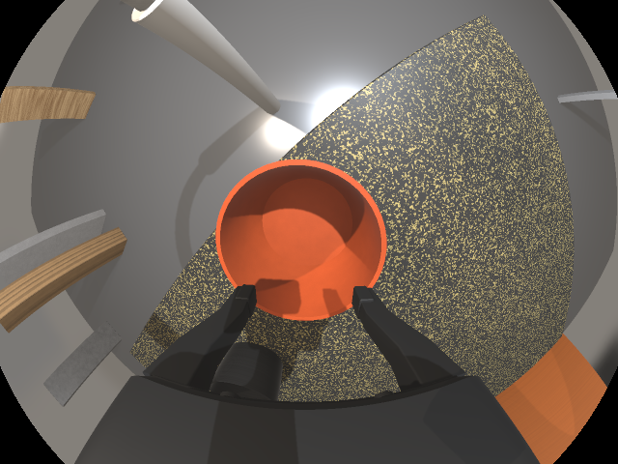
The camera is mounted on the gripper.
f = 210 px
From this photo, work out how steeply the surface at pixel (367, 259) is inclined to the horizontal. 85 degrees
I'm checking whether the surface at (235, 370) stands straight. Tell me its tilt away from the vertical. 2 degrees
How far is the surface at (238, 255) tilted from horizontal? 86 degrees
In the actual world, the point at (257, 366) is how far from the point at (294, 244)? 196 mm
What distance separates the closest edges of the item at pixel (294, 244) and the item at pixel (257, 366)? 151 mm
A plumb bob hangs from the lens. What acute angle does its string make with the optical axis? 19 degrees
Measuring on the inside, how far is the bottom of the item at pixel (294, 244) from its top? 74 mm
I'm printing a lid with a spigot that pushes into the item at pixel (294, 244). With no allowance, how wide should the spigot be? 124 mm
